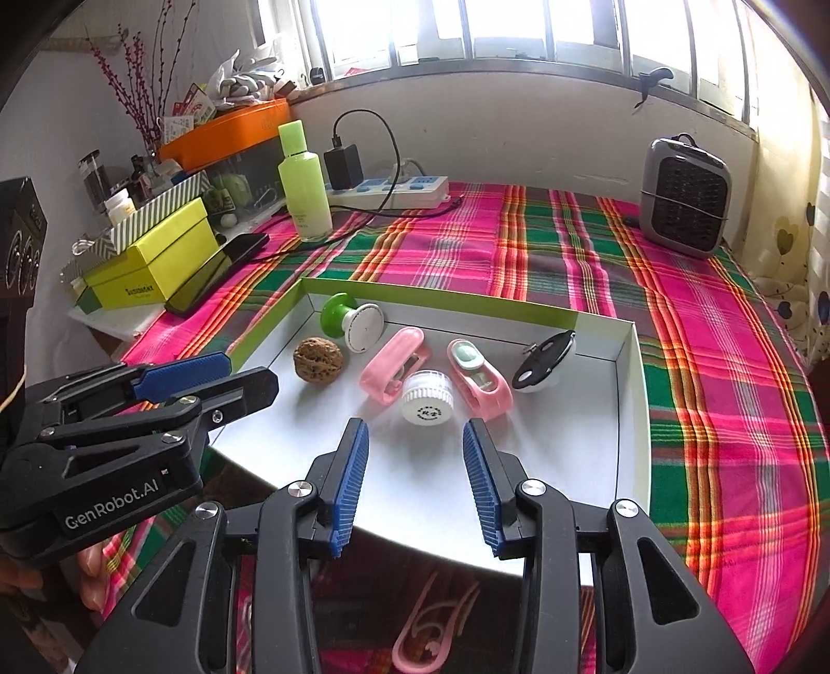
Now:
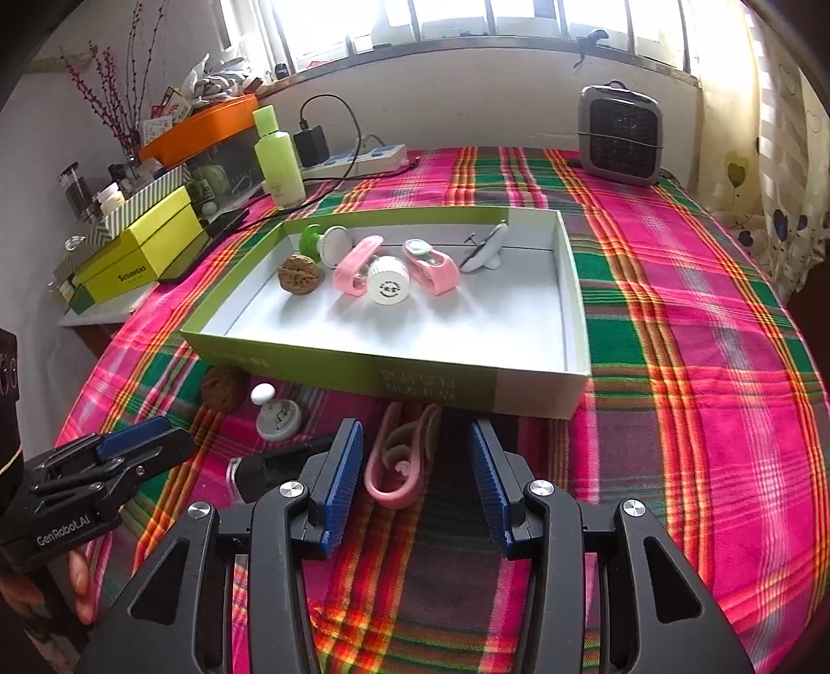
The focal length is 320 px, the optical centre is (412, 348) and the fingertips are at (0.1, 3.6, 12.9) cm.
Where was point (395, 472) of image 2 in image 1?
[423, 647]
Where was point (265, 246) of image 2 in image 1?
[282, 307]
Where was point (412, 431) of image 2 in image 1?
[449, 610]
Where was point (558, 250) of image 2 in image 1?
[625, 373]
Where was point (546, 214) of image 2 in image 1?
[617, 323]
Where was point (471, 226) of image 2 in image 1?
[529, 326]
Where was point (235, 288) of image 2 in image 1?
[244, 361]
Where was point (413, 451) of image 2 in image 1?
[446, 633]
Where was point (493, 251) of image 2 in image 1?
[557, 375]
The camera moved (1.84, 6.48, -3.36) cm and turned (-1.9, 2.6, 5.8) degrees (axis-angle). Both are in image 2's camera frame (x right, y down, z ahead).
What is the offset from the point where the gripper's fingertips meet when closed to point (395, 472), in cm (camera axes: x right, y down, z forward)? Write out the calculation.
Match in image 1: (423, 647)
Lens distortion: too large to triangulate
Depth by eye ≈ 13.0 cm
Right of the camera ≈ -0.7 cm
Down from the camera ≈ 5.3 cm
From the fingertips = (right, down, depth) - fingertips = (-0.7, 5.3, 13.0) - (0.1, 3.6, 12.9) = (-0.8, 1.7, 0.1) cm
Between the fingers? maybe
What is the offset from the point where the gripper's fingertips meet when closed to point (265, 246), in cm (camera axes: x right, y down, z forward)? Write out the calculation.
Match in image 1: (282, 307)
Lens distortion: too large to triangulate
Depth by eye ≈ 25.3 cm
Right of the camera ≈ -13.0 cm
Down from the camera ≈ -9.1 cm
From the fingertips = (right, down, depth) - fingertips = (-13.0, -9.1, 25.3) - (0.1, 3.6, 12.9) = (-13.1, -12.7, 12.4) cm
Between the fingers? no
